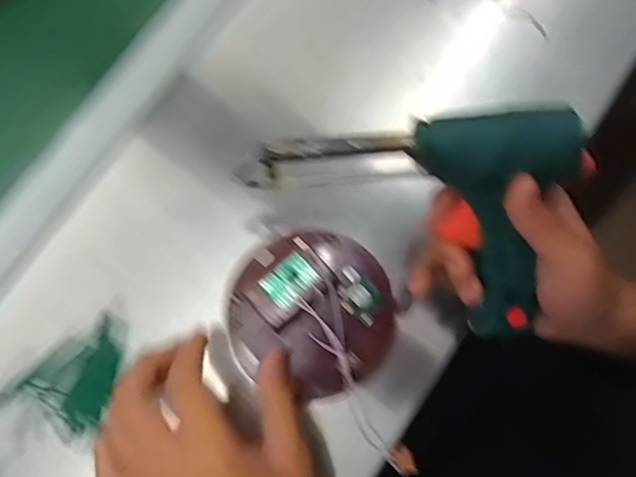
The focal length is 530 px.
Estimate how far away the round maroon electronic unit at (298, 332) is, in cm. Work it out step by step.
Endpoints: (306, 230), (306, 401)
Physical span: about 12.4 cm
Apparent span = 401 - 230 = 171 px
Distance from the camera = focal length * physical span / apparent span = 530 * 12.4 / 171 = 38.4 cm
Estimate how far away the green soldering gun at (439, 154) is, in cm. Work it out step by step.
Endpoints: (235, 172), (590, 170)
Physical span: about 21.8 cm
Apparent span = sqrt((590 - 235)^2 + (172 - 170)^2) = 355 px
Distance from the camera = focal length * physical span / apparent span = 530 * 21.8 / 355 = 32.5 cm
